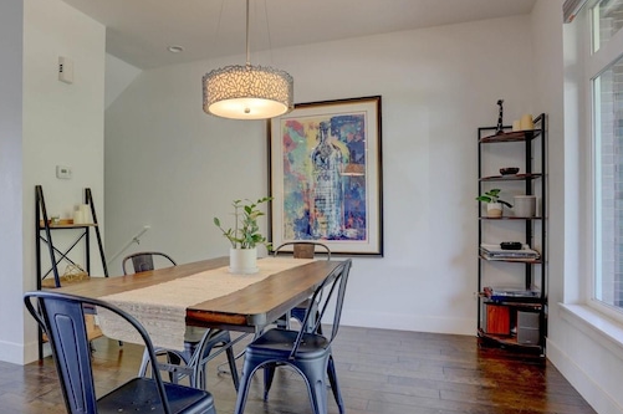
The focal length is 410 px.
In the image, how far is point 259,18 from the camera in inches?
144

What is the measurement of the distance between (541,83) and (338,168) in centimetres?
178

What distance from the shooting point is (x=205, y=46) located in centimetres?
423

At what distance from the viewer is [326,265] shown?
270cm

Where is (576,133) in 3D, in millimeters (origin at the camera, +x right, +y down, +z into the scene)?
(1719, -476, 2842)

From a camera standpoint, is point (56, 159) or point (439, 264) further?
point (439, 264)

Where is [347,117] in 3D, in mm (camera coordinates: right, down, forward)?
(341, -870, 4078)

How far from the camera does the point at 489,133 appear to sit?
3.78m

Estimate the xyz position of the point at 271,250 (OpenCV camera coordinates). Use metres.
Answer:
(-0.38, 0.41, 3.84)

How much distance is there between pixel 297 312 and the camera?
2.86 meters

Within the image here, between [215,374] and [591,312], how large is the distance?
2.38m

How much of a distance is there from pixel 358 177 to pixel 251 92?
1999 millimetres

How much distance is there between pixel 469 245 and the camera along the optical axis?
12.5 ft

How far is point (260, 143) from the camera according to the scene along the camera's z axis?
4.38 m

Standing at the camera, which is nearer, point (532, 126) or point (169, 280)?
point (169, 280)

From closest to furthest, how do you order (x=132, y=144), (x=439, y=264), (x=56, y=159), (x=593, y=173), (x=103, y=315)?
(x=103, y=315) < (x=593, y=173) < (x=56, y=159) < (x=439, y=264) < (x=132, y=144)

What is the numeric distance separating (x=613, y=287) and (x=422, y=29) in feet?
8.78

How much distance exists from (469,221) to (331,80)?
1.90m

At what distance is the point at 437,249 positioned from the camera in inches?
153

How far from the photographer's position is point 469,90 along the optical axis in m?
3.86

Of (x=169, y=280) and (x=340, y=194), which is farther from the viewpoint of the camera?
(x=340, y=194)

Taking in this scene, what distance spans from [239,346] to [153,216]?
2.15 metres

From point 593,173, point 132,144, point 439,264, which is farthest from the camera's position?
point 132,144
